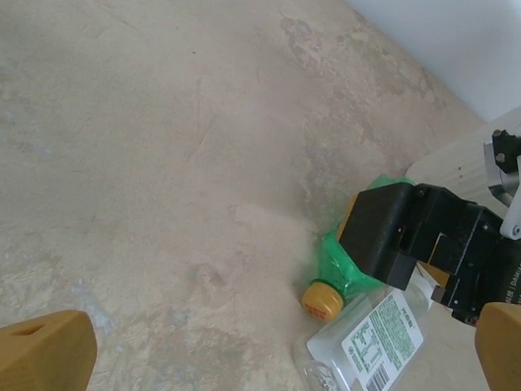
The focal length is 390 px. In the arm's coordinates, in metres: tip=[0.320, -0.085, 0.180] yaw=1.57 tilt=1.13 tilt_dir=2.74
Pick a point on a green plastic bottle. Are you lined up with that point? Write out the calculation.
Green plastic bottle: at (339, 279)
Going straight down, the gripper lands at: (83, 365)
Error right in the picture ≈ 0.168 m
Error up in the picture ≈ 0.071 m
Picture right, in the arm's axes = (cos(yaw), sin(yaw)) = (cos(1.57), sin(1.57)) = (0.001, 1.000)
Picture up, in the arm's axes = (-sin(yaw), cos(yaw)) = (-1.000, 0.001)
Move = error right × picture right + error up × picture up = 0.168 × (0.001, 1.000) + 0.071 × (-1.000, 0.001) = (-0.071, 0.168) m
Goal = tip + move = (0.320, -0.085) + (-0.071, 0.168) = (0.249, 0.083) m
Length of the move = √((-0.071)² + 0.168²) = 0.182 m
Lined up (within 0.02 m)? 0.182 ≥ 0.02, so no
